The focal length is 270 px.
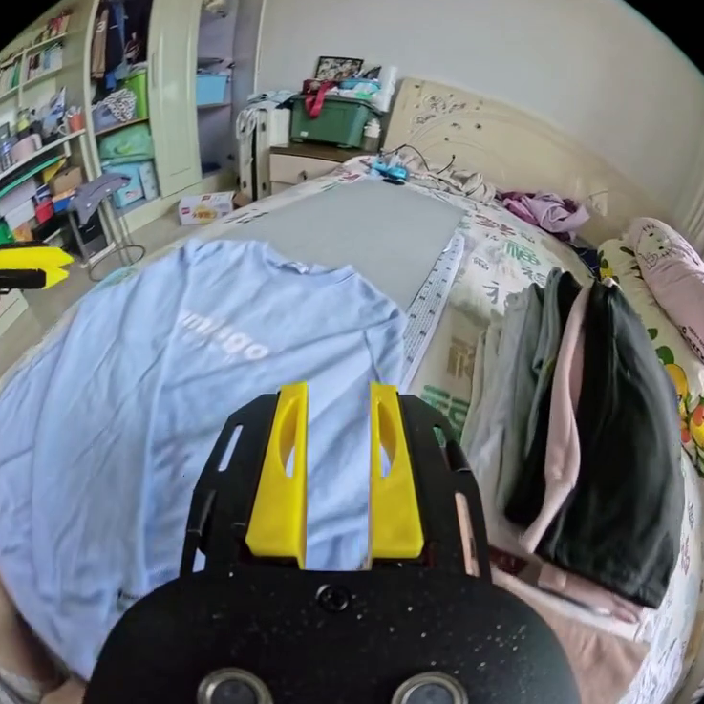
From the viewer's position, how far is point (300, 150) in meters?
1.556

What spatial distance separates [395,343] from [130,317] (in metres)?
0.457

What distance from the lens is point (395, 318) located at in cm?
43.8

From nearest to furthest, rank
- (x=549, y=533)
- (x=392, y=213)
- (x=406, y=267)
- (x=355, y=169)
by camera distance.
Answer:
(x=549, y=533)
(x=406, y=267)
(x=392, y=213)
(x=355, y=169)

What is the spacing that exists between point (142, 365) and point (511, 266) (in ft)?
3.344

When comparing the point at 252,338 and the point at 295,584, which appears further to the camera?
the point at 252,338

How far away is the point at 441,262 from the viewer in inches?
26.74

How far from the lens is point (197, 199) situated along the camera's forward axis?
1.676 meters

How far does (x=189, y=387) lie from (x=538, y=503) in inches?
17.04

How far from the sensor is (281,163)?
1571 mm

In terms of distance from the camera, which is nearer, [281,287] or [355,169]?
[281,287]

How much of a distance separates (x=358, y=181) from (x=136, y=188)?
2016 millimetres

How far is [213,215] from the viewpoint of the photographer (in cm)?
175.7

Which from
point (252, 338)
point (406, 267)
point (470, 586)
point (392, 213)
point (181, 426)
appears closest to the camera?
point (470, 586)

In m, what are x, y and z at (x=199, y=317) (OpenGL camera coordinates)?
(-0.249, 0.063, -0.399)

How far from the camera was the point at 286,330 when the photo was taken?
1.325 feet

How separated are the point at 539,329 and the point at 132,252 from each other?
2271 mm

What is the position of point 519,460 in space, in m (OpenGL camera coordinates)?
(0.204, -0.123, -0.270)

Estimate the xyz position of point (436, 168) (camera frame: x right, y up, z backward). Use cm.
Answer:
(51.8, 113.1, -141.8)

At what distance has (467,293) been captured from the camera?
601mm

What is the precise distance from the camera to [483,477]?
26.9 centimetres

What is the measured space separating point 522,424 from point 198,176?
2959mm

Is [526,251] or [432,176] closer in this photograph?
[526,251]
